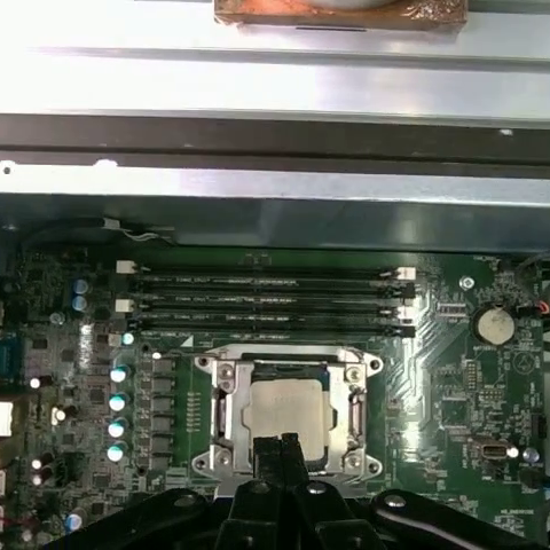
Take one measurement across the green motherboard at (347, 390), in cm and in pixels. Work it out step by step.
Actual span: about 28.2 cm
Opposite edges: (30, 397), (542, 387)
Apparent span = sqrt((542 - 30)^2 + (397 - 387)^2) = 512 px
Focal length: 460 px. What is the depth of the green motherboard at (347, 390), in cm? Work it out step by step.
Distance from the camera = focal length * actual span / apparent span = 460 * 28.2 / 512 = 25.3 cm
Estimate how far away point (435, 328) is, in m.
0.25
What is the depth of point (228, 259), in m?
0.25
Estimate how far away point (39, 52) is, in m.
0.28
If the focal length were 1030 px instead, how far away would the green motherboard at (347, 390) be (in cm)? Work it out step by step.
Distance from the camera = focal length * actual span / apparent span = 1030 * 28.2 / 512 = 56.7 cm
